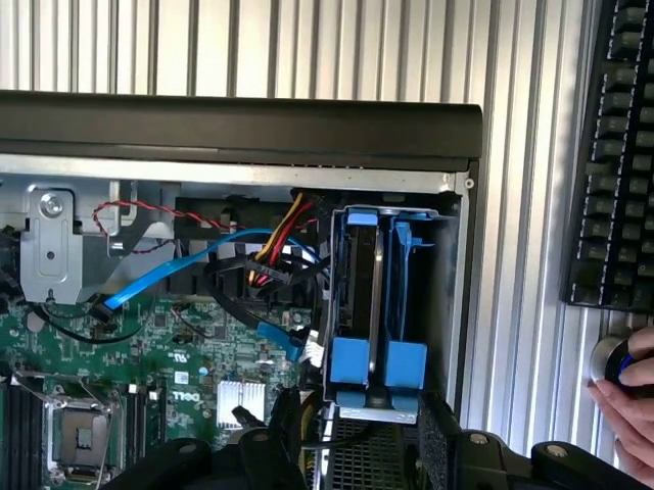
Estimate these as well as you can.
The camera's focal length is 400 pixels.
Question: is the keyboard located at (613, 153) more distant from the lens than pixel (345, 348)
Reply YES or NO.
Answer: YES

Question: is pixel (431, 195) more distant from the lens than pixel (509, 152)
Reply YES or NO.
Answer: NO

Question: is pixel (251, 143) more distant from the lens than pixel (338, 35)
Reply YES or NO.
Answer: NO

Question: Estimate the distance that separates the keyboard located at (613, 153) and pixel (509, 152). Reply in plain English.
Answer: Between the keyboard located at (613, 153) and pixel (509, 152), the distance is 81 millimetres.

